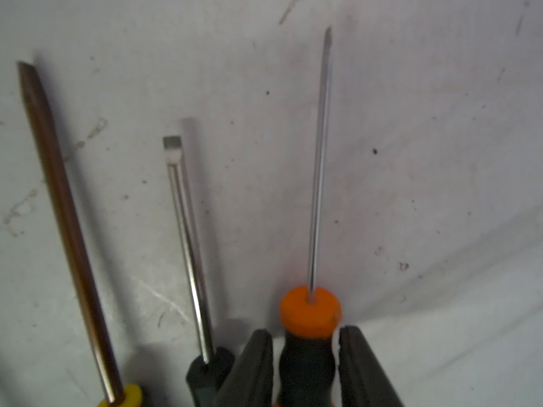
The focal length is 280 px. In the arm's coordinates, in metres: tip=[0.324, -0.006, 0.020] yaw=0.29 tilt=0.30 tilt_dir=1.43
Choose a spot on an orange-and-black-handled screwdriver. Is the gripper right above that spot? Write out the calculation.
Orange-and-black-handled screwdriver: at (307, 320)
Where the gripper would land: (306, 344)
Gap right in the image ≈ 0.000 m
Gap up in the image ≈ 0.013 m
Image right, in the arm's axes = (cos(yaw), sin(yaw)) = (cos(0.29), sin(0.29)) = (0.958, 0.286)
Image up, in the arm's axes = (-sin(yaw), cos(yaw)) = (-0.286, 0.958)
Move = gap right × image right + gap up × image up = 0.000 × (0.958, 0.286) + 0.013 × (-0.286, 0.958) = (-0.004, 0.012) m
New position = tip + move = (0.324, -0.006) + (-0.004, 0.012) = (0.320, 0.006) m
Distance to move = √((-0.004)² + 0.012²) = 0.013 m
Lined up (within 0.02 m)? 0.013 < 0.02, so yes
